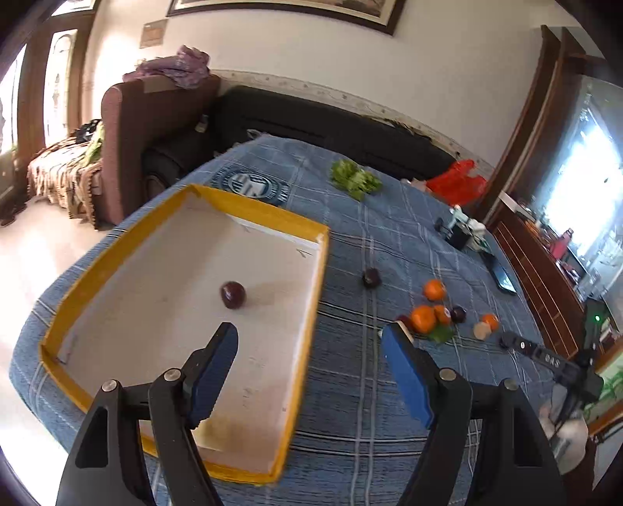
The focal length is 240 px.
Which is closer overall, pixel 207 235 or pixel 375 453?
pixel 375 453

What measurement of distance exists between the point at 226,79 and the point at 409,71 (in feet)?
4.449

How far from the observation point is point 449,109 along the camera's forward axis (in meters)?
1.275

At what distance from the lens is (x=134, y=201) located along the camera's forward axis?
3.669 ft

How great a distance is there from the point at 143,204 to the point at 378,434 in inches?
62.50

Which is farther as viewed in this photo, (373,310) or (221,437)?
(373,310)

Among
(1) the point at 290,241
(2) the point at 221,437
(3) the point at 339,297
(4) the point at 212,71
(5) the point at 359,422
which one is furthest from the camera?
(4) the point at 212,71

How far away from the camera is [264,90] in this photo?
1.349 m

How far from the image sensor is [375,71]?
1.230 metres

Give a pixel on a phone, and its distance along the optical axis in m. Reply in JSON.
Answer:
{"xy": [502, 275], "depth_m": 0.470}

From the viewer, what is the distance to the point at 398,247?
42.3 cm

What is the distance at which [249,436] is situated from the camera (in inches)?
5.91

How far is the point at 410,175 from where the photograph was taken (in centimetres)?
145.4

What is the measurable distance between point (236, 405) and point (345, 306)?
173 millimetres

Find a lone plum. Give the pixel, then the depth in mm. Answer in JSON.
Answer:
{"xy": [371, 277], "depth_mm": 318}

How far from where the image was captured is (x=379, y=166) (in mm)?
1447

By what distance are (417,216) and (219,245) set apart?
488mm

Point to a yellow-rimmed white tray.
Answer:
(312, 288)

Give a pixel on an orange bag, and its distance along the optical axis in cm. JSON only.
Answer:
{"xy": [456, 183], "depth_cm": 109.1}

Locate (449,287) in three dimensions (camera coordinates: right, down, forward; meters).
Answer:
(0.255, 0.047, 0.383)

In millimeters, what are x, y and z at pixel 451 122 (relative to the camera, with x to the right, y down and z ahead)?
(1061, -1047, 1338)
